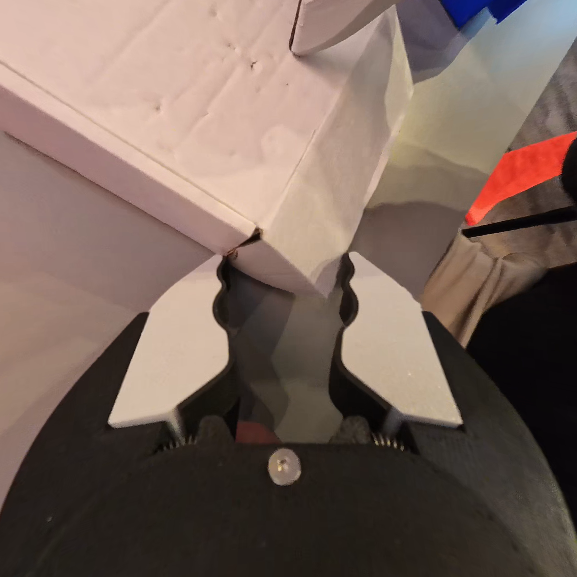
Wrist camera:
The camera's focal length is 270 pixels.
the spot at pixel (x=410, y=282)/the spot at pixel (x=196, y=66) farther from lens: the spot at pixel (x=410, y=282)
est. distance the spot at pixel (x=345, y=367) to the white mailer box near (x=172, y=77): 10.8 centimeters
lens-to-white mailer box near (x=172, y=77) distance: 8.9 centimeters
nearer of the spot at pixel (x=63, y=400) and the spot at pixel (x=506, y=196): the spot at pixel (x=63, y=400)
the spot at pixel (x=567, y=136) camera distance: 99.6 centimeters
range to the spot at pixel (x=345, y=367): 7.2 centimeters
